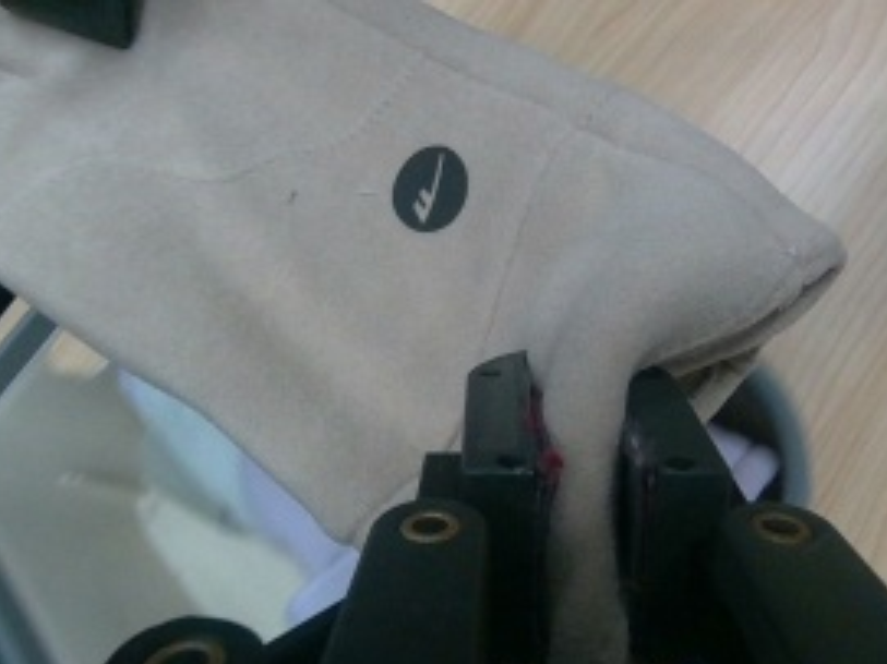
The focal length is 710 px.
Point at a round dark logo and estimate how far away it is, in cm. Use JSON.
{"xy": [427, 191], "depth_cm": 13.3}
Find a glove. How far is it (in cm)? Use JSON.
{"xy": [322, 204], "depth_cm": 13.4}
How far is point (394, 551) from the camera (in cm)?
6.7
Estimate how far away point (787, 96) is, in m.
0.278
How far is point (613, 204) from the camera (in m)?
0.118
